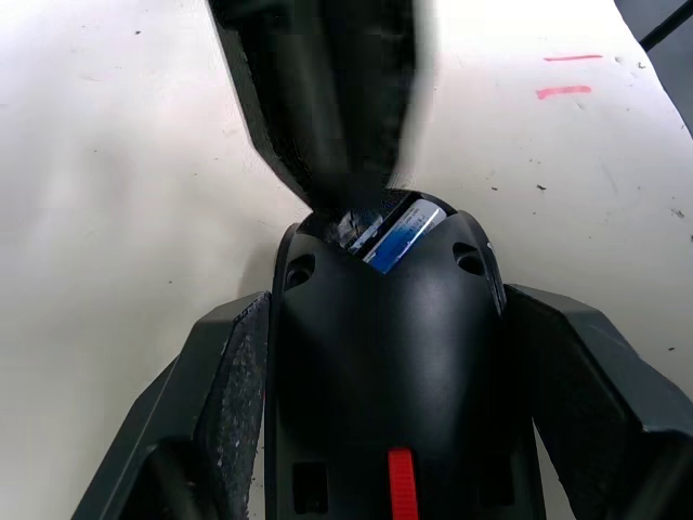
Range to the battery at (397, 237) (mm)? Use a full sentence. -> The battery at (397, 237) lies at roughly 103 mm from the camera.
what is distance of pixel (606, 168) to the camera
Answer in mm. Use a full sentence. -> The picture puts pixel (606, 168) at a depth of 139 mm.
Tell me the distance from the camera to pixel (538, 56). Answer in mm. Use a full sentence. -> Pixel (538, 56) is at a depth of 171 mm.
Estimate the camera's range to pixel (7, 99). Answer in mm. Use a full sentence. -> Seen from the camera, pixel (7, 99) lies at a depth of 178 mm.
